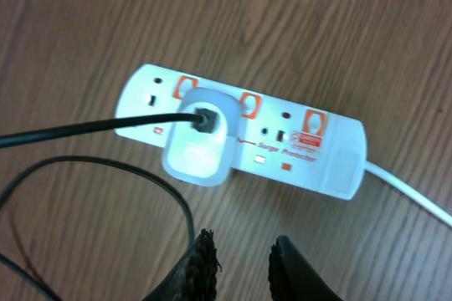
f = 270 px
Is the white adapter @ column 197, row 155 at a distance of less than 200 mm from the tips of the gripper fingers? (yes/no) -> yes
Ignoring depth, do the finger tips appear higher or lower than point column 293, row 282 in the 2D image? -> higher
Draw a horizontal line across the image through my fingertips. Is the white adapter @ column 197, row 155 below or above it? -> above
